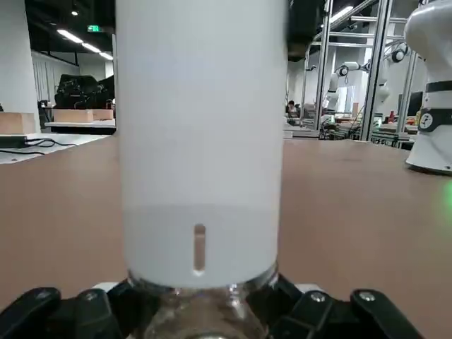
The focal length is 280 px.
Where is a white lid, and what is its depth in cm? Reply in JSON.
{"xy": [200, 140], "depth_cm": 9.0}
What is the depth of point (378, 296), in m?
0.095
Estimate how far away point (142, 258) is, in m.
0.101
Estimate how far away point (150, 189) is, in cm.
9.5
